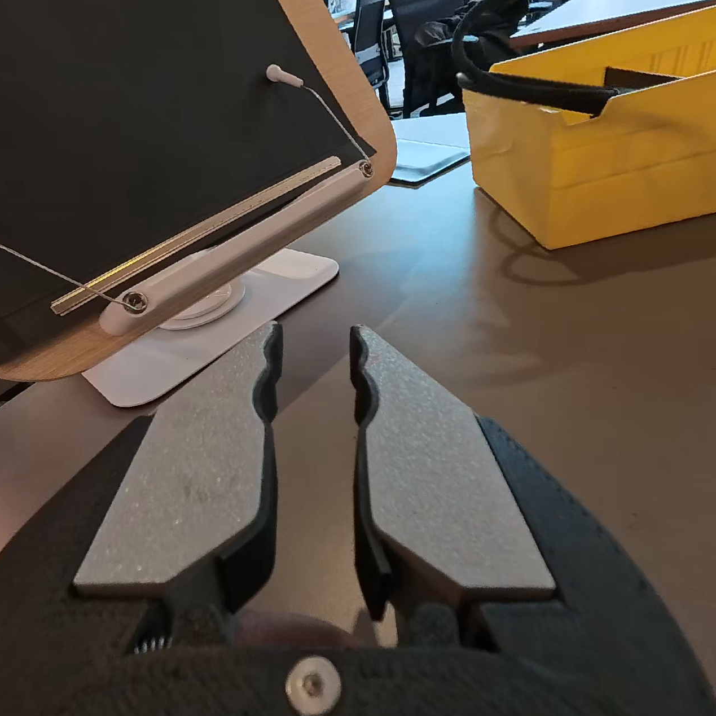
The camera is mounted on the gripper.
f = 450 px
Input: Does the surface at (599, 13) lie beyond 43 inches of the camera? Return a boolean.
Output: true
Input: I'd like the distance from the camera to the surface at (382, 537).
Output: 2.8 inches from the camera.
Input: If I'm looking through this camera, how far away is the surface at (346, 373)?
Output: Close to 11.7 inches.
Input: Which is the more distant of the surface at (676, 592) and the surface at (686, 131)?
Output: The surface at (686, 131) lies farther out.
